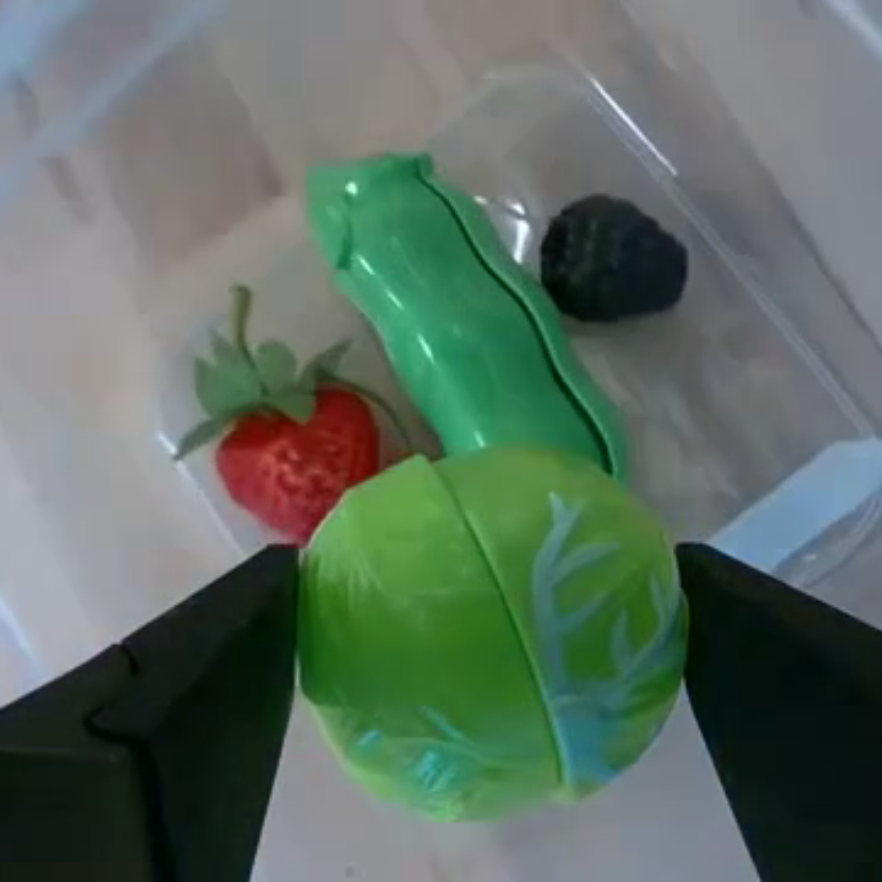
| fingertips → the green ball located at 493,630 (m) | 0.02 |
